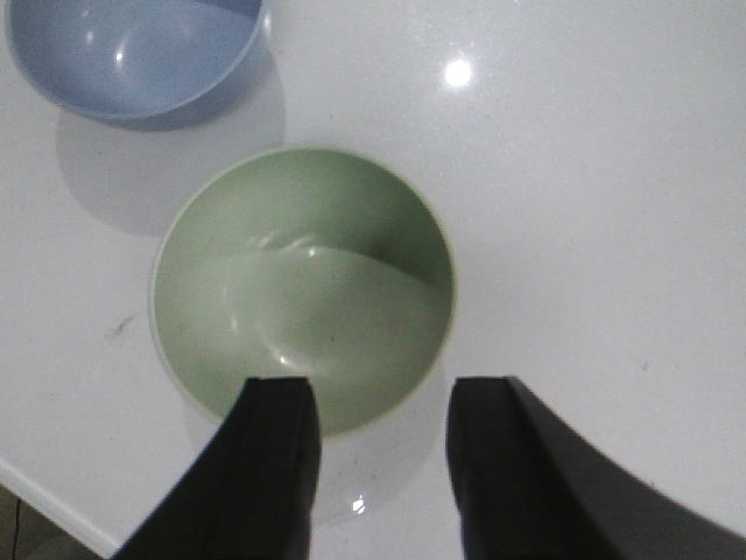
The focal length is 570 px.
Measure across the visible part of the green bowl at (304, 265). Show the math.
Actual size ≈ 12.8 cm
Opposite edges: (156, 263), (450, 312)
Size in the image = √((450 − 156)² + (312 − 263)²) = 298 px
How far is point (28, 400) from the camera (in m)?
0.306
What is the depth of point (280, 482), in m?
0.080
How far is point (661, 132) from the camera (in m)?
0.309
